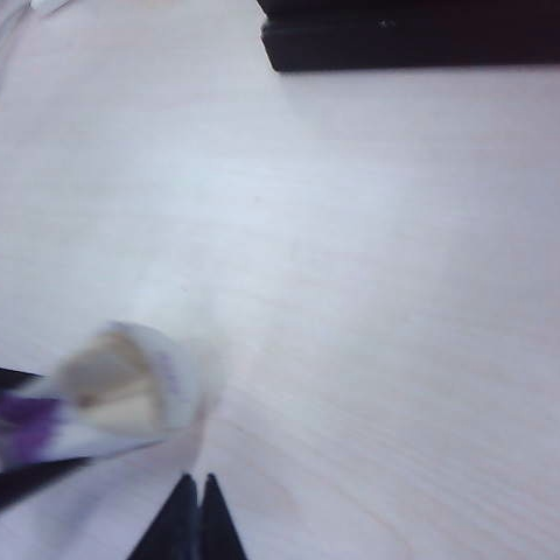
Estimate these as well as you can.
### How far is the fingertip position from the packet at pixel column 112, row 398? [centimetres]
My estimate: 10.5 cm.

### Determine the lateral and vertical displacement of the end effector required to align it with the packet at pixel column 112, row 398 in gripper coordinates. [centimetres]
Move the gripper 4.3 cm left and 5.5 cm down.

